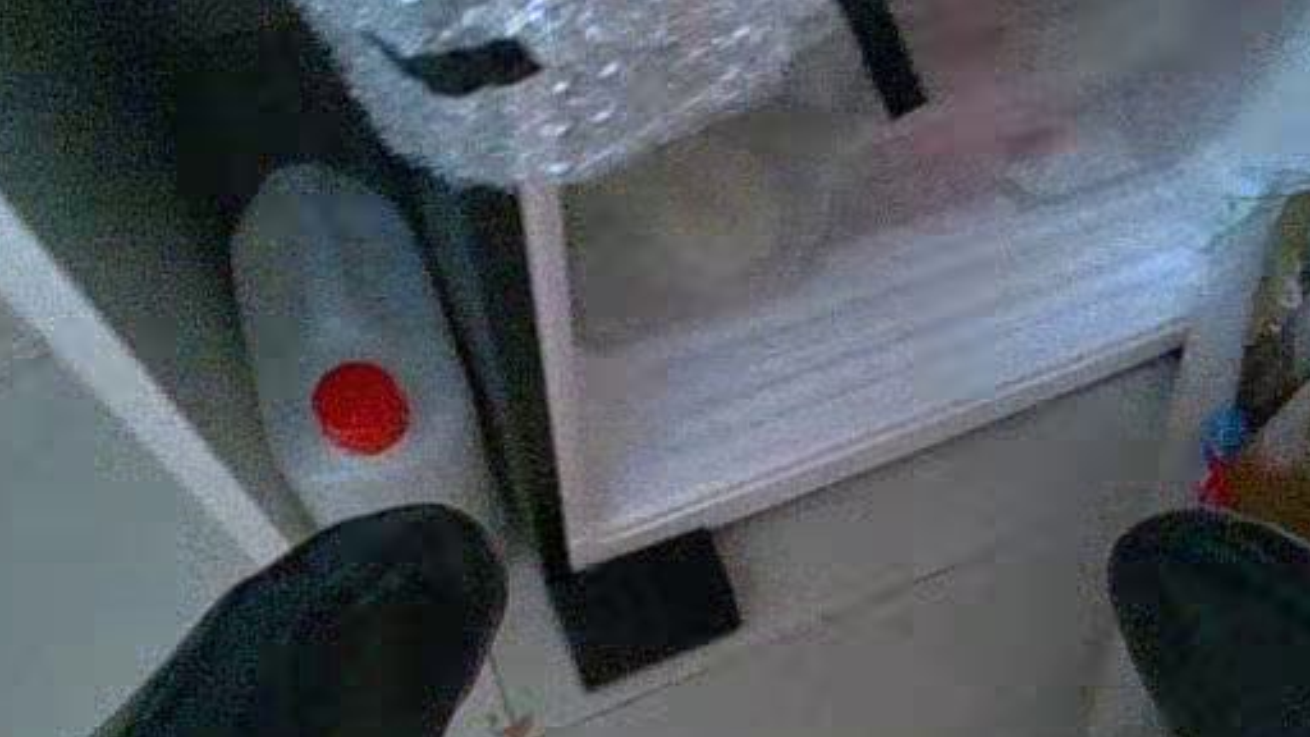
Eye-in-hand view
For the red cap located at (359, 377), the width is four centimetres.
